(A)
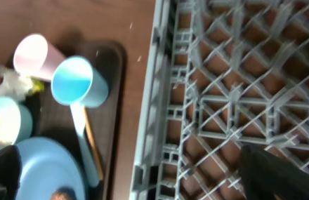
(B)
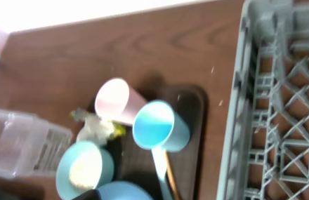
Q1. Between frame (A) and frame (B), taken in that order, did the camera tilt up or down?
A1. up

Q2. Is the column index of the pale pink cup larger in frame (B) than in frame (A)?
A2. yes

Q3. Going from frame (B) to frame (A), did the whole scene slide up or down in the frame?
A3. up

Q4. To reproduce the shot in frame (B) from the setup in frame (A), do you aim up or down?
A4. up

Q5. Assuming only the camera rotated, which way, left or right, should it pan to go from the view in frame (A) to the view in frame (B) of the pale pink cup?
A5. left

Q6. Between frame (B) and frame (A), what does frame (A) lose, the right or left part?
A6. left

